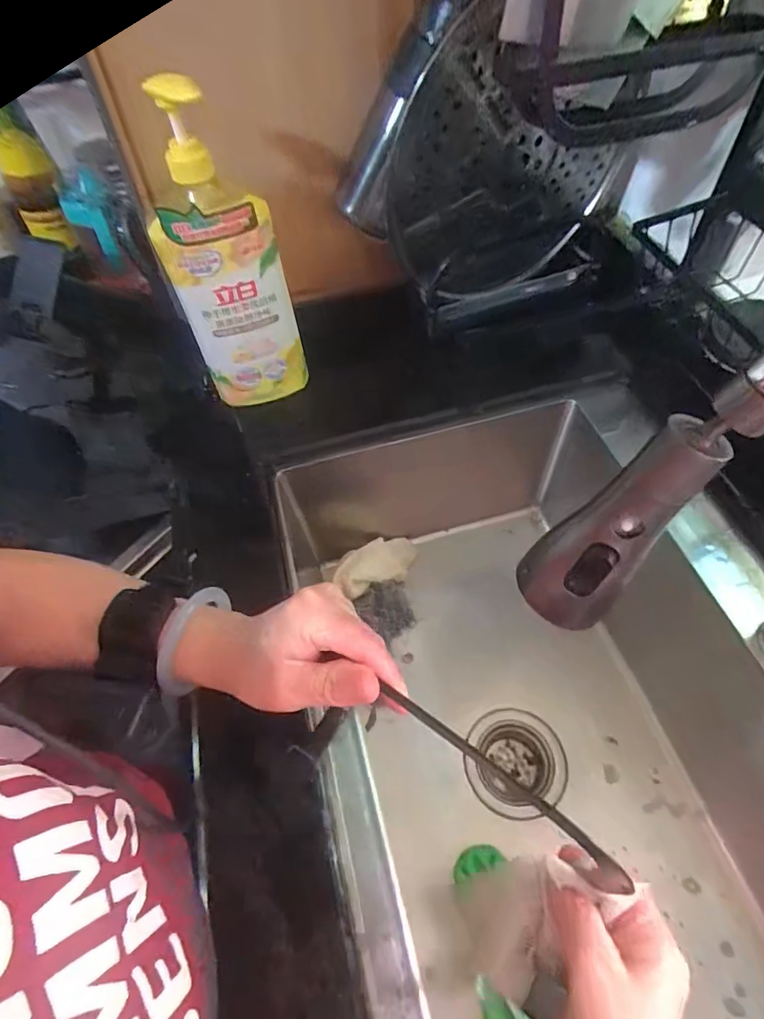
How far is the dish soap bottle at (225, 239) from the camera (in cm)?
50.1
